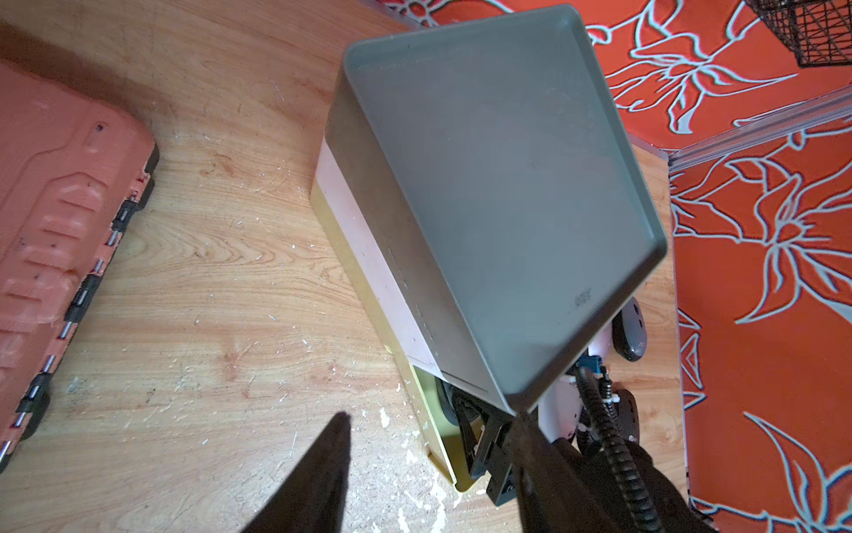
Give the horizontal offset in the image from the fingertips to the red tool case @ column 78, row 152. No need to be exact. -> 25 cm left
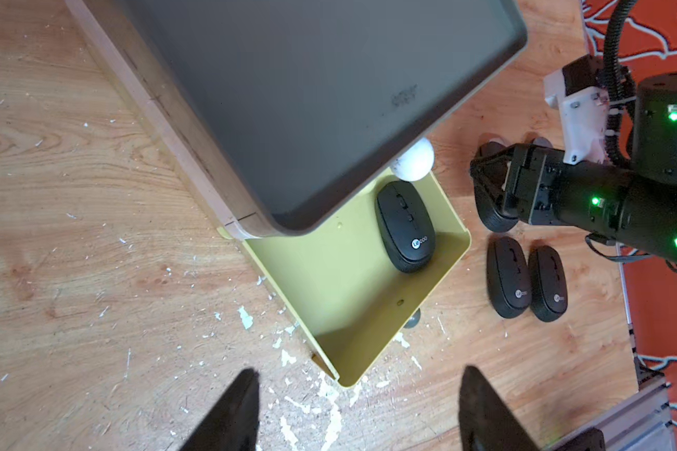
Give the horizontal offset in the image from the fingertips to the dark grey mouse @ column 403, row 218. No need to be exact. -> 5 cm right
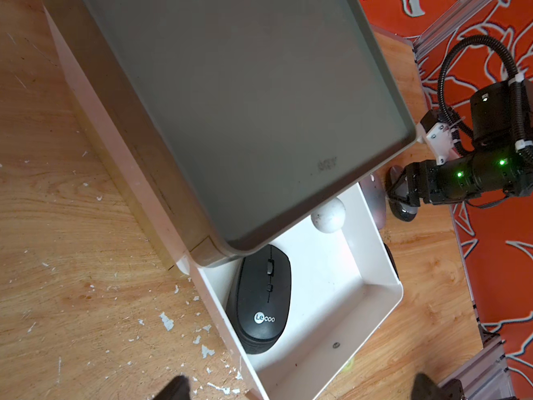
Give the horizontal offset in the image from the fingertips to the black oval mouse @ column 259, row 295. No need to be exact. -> 4 cm left
